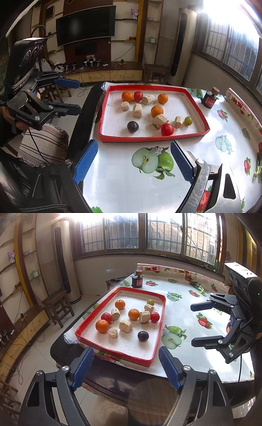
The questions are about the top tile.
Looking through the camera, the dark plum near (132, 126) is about 0.23 metres away.
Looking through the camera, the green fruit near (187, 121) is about 0.26 metres away.
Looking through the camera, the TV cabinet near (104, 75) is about 1.68 metres away.
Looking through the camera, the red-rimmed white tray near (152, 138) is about 0.21 metres away.
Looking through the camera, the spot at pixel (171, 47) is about 1.60 metres away.
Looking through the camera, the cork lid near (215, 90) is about 0.30 metres away.
